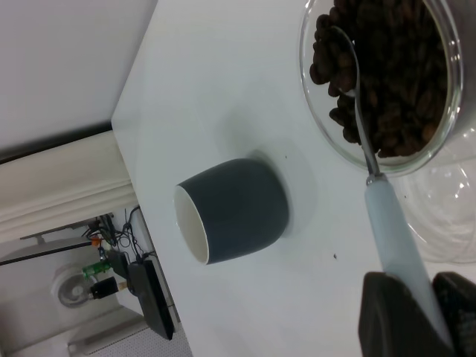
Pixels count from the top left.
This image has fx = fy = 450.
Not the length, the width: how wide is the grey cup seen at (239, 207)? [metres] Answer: About 0.114 m across.
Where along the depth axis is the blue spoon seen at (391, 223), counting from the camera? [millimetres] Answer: The blue spoon seen at (391, 223) sits about 144 mm away.
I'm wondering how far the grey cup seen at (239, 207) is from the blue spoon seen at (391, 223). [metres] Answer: I get 0.269 m.
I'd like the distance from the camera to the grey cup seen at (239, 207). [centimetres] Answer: 40.8 cm.
